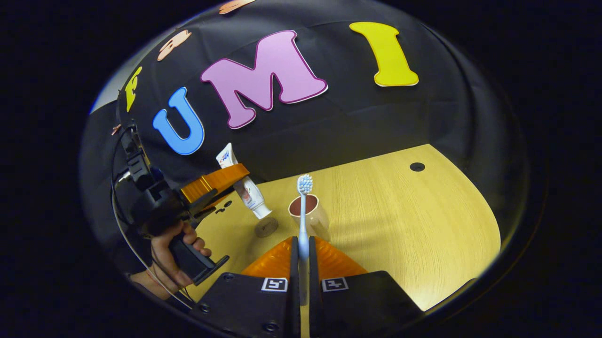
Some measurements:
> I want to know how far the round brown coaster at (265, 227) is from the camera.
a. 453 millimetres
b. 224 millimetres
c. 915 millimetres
a
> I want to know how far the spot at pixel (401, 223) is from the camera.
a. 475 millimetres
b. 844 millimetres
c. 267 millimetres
c
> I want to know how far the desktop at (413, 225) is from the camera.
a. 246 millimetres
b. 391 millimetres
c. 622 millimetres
a
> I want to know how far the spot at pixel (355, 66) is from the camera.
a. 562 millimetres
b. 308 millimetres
b
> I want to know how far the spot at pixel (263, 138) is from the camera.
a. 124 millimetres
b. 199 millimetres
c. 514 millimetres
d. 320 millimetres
c
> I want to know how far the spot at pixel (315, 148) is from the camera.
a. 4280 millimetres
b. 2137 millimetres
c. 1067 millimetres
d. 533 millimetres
d
